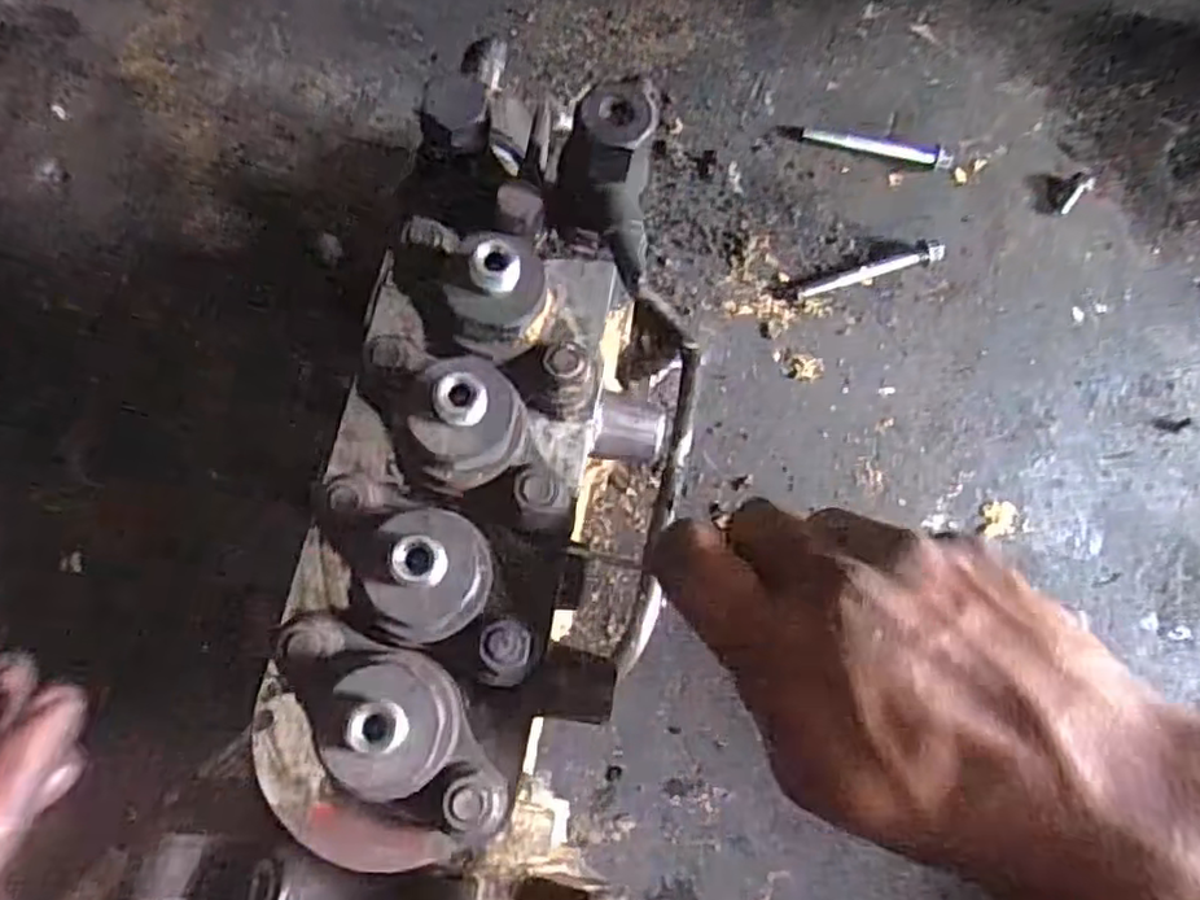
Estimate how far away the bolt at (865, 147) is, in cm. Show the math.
Endpoints: (780, 134), (954, 160)
Real size: about 10.9 cm
Size in the image = sqrt((954 - 780)^2 + (160 - 134)^2) = 176 px
Focal length: about 840 px
Distance from the camera = focal length * real size / size in the image = 840 * 10.9 / 176 = 52.0 cm
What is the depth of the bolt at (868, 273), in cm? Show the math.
Endpoints: (792, 297), (944, 246)
Real size: about 9.7 cm
Size in the image = sqrt((944 - 792)^2 + (297 - 246)^2) = 160 px
Distance from the camera = focal length * real size / size in the image = 840 * 9.7 / 160 = 50.9 cm
